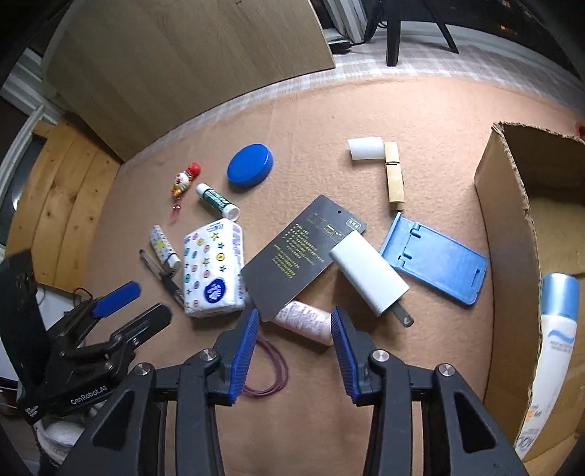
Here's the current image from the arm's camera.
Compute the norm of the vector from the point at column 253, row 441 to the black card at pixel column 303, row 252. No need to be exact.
Roughly 17 cm.
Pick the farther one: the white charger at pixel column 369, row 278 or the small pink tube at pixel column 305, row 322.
the small pink tube
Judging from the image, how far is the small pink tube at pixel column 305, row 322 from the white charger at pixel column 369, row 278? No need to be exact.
approx 5 cm
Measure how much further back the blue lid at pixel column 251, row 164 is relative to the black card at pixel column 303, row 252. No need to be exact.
About 4 cm.
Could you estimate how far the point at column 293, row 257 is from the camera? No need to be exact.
Looks like 17 cm.
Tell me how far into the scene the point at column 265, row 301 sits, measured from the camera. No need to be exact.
The depth is 15 cm.
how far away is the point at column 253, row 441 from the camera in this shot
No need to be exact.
Maybe 14 cm.
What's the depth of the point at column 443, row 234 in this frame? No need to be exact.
Looks like 13 cm.
